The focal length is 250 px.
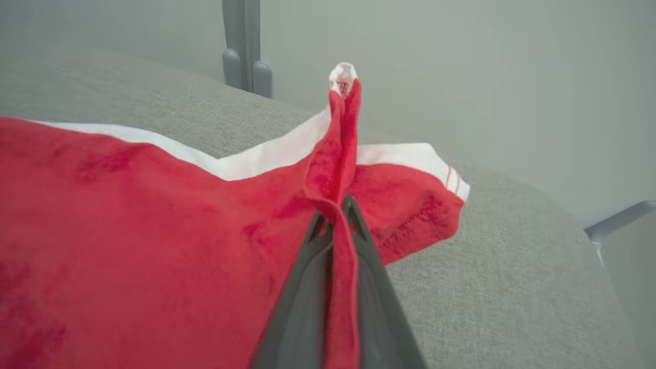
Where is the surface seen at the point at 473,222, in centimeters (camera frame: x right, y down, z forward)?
(14.0, 3.7, 24.5)

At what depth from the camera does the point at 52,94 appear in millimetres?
214

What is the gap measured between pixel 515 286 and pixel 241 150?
0.264 metres

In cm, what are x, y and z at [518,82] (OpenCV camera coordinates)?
(33.8, -18.2, 44.1)

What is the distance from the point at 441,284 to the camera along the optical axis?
196 millimetres

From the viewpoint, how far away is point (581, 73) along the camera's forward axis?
407mm

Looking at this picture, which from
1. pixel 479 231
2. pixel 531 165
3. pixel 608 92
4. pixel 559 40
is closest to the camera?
pixel 479 231

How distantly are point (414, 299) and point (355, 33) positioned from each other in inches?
16.66

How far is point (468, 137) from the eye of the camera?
0.545 meters

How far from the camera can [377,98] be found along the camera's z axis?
20.24 inches

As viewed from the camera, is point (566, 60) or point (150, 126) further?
point (566, 60)

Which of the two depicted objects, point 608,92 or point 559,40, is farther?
point 608,92

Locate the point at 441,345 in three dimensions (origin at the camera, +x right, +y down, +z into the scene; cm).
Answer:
(7.6, 10.8, 16.9)

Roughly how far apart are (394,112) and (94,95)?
475mm

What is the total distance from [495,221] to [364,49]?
35.5 centimetres

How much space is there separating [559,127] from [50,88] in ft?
2.500

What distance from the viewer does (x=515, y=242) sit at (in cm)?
24.7

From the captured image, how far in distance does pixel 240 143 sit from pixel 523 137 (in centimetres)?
56.9

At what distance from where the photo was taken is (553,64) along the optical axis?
1.337 feet

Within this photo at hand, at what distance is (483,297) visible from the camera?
0.655ft

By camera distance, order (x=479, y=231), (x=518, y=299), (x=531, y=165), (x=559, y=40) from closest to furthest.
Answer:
(x=518, y=299), (x=479, y=231), (x=559, y=40), (x=531, y=165)

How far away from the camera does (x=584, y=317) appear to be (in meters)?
0.217
